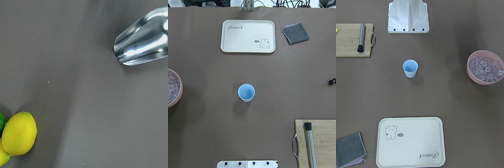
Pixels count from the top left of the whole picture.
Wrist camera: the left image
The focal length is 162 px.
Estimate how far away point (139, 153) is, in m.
0.36
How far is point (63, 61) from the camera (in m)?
0.37
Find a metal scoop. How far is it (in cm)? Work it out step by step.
Position in the image: (150, 36)
Edge pixels: (145, 15), (158, 58)
Size in pixels = √((158 − 145)² + (58 − 15)²) = 45 px
Actual size ≈ 9.5 cm
Depth = focal length × actual size / size in pixels = 162 × 9.5 / 45 = 34.2 cm
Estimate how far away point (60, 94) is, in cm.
36.8
